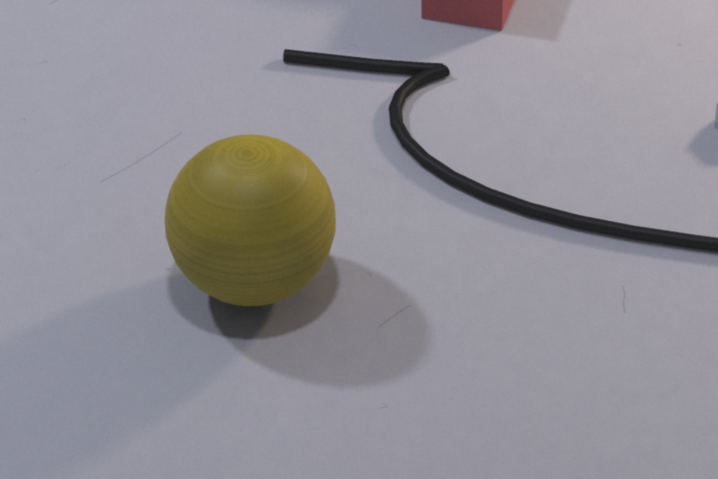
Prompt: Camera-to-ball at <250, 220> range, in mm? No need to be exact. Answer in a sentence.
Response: It's roughly 1022 mm from the lens.

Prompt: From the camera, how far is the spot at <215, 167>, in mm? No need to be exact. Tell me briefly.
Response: Maybe 1032 mm.

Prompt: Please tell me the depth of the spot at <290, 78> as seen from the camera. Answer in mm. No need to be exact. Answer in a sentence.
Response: The spot at <290, 78> sits about 1196 mm away.

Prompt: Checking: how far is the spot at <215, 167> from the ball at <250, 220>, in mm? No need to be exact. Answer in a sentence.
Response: My estimate is 29 mm.

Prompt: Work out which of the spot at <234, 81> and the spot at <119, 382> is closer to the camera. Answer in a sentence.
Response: The closer one is the spot at <119, 382>.

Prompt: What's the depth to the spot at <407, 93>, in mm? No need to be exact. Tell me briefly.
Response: Roughly 1179 mm.

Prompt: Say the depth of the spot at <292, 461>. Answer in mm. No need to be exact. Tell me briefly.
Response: 1000 mm, roughly.

